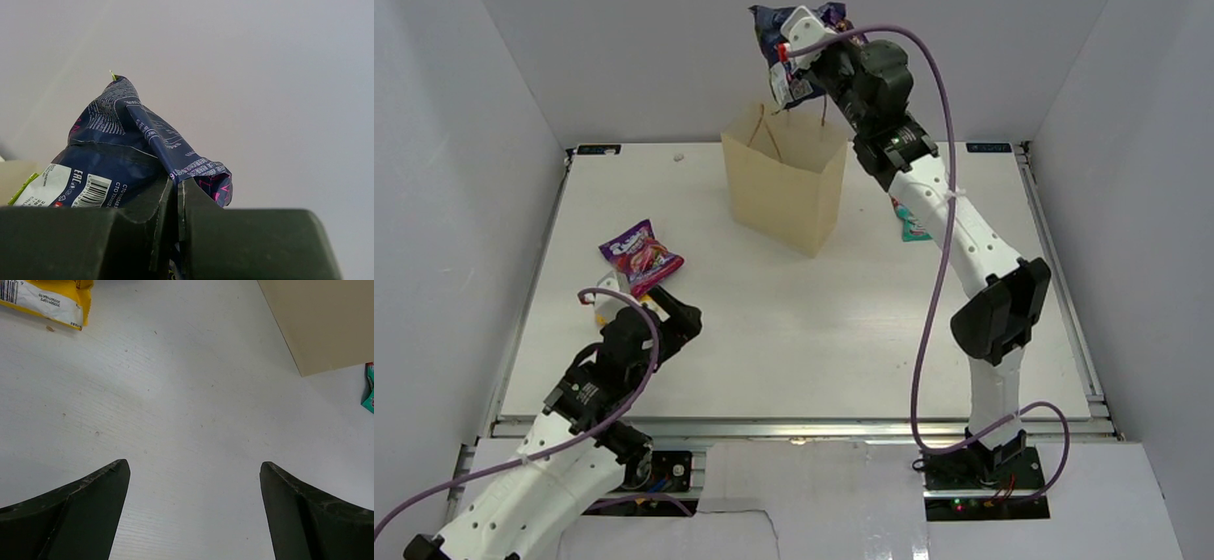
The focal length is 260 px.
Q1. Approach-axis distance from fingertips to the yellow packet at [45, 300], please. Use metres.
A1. Approx. 0.143 meters.

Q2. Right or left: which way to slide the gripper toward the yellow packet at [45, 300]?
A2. Left.

